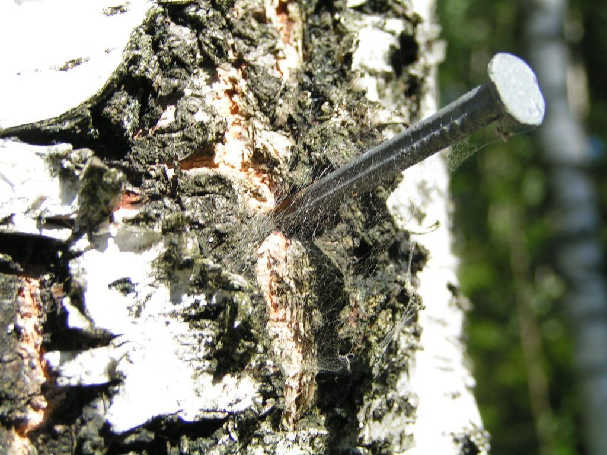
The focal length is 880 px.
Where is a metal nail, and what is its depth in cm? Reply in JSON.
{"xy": [422, 143], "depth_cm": 11.5}
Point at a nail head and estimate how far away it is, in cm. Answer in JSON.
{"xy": [516, 89], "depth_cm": 10.8}
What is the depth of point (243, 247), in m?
0.130
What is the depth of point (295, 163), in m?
0.139
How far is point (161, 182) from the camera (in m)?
0.127
